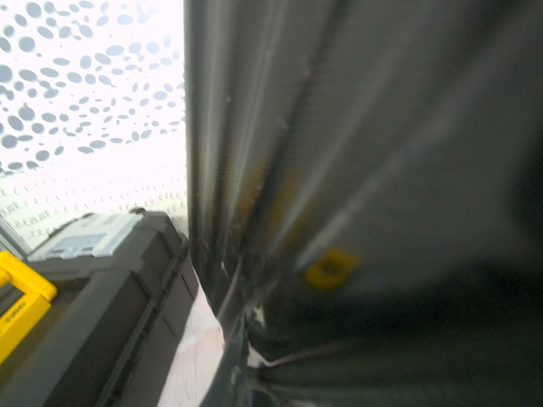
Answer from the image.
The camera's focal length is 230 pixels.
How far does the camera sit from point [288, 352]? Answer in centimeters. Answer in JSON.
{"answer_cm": 10.9}
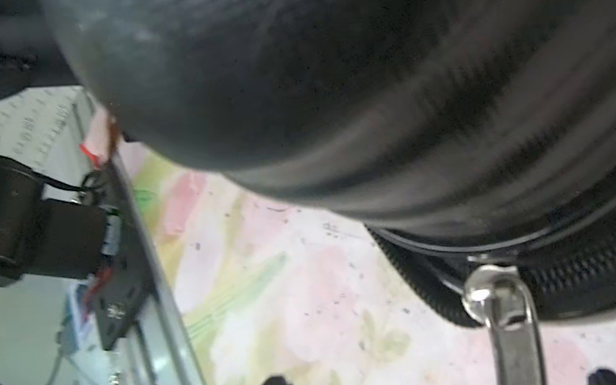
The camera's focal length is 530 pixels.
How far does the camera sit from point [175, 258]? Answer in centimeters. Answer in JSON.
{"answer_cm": 49.5}
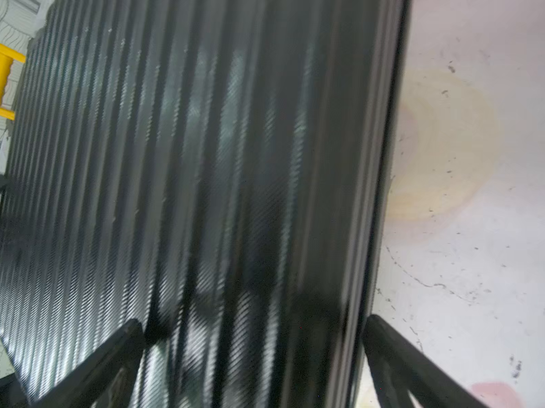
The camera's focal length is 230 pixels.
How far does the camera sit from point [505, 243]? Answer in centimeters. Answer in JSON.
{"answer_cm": 20.9}
